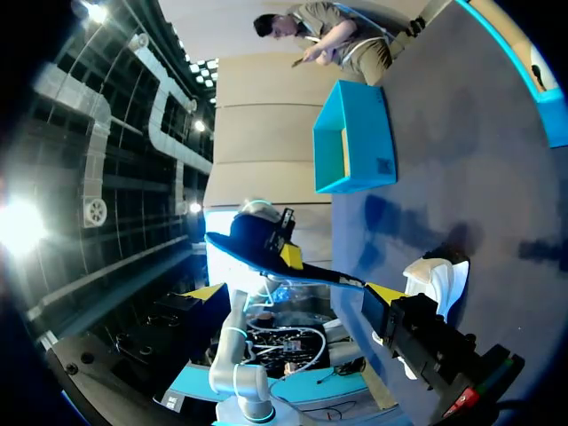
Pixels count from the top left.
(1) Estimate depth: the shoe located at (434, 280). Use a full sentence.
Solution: The depth of the shoe located at (434, 280) is 21.4 cm.
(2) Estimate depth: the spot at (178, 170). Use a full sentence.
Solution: The depth of the spot at (178, 170) is 467.7 cm.
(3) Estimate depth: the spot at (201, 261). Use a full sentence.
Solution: The depth of the spot at (201, 261) is 549.1 cm.
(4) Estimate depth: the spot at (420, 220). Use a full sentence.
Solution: The depth of the spot at (420, 220) is 35.5 cm.
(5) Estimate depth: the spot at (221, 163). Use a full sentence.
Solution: The depth of the spot at (221, 163) is 222.1 cm.
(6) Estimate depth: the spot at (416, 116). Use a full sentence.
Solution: The depth of the spot at (416, 116) is 31.8 cm.
